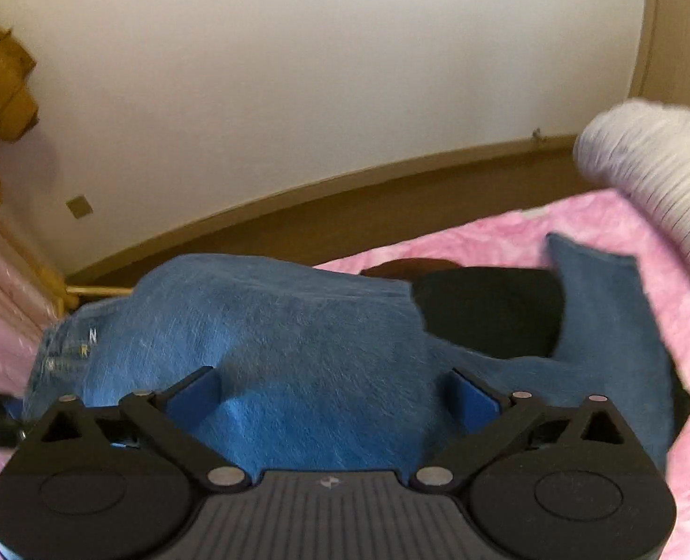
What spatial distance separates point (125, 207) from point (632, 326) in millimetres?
1319

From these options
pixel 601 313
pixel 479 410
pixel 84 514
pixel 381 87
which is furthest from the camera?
pixel 381 87

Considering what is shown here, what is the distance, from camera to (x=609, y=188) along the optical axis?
17.13 inches

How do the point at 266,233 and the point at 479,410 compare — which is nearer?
the point at 479,410

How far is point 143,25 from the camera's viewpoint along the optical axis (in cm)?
62.3

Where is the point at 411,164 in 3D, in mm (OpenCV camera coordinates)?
(247, -431, 1239)

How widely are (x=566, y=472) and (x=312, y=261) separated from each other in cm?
107.2

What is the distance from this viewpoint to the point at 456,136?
46.96 inches

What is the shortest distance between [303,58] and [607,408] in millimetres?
1049

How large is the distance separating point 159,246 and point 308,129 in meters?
0.684

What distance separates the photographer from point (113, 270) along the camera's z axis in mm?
1157

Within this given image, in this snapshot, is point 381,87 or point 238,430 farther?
point 381,87

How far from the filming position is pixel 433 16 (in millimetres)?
817

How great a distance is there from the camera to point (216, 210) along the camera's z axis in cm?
116.2

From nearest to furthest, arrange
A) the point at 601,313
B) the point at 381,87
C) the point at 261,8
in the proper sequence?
the point at 601,313
the point at 261,8
the point at 381,87

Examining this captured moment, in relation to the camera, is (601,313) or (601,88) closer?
(601,313)

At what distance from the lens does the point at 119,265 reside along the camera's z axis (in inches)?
45.53

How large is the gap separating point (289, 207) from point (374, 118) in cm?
43.6

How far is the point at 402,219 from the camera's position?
1.167 meters

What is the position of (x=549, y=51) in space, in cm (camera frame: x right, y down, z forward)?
(78.2, -88.2, 95.1)

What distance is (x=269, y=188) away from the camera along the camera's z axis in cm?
116.7

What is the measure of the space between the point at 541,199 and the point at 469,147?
13.61 inches

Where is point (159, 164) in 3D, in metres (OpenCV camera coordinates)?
(-0.586, -0.376, 0.958)
